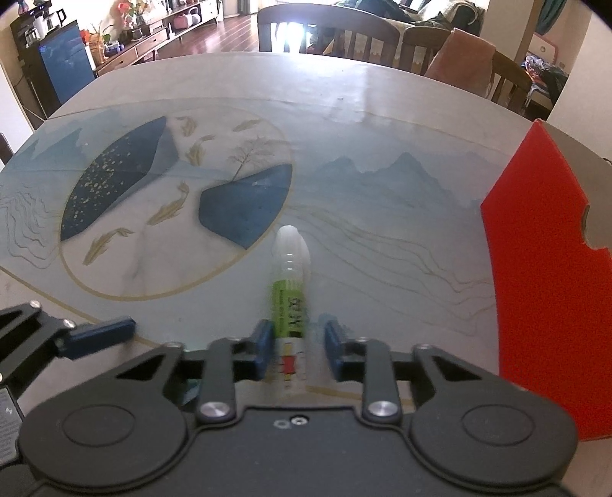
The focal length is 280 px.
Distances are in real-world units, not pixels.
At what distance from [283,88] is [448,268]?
0.290m

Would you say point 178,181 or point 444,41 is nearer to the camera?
point 178,181

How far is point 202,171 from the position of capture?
0.783ft

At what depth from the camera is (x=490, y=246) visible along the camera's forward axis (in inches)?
7.91

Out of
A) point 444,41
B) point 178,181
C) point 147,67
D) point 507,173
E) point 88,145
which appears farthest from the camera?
point 444,41

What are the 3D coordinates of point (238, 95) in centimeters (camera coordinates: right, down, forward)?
(-7.6, -20.6, 30.9)

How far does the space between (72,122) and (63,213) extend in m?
0.241

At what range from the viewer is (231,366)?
76 millimetres

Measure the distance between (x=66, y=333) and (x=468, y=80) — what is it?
101.9 cm

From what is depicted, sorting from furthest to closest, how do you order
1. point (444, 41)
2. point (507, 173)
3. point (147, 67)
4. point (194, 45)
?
point (194, 45) → point (444, 41) → point (147, 67) → point (507, 173)

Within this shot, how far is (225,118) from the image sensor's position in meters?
0.282

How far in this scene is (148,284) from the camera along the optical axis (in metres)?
0.183

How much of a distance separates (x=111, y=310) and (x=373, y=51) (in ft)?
2.976

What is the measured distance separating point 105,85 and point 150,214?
42.9cm

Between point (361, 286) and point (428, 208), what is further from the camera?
point (428, 208)

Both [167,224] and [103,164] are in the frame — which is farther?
[103,164]

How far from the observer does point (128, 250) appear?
19.7 centimetres

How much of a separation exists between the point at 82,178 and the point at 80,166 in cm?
2.8

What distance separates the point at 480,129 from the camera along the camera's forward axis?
0.298 metres

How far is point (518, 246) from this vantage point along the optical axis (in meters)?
0.159

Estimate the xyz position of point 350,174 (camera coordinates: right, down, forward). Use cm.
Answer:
(4.4, -7.4, 23.7)

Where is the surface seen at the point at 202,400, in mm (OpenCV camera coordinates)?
(-23, 33, 58)

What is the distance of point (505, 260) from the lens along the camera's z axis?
175 millimetres
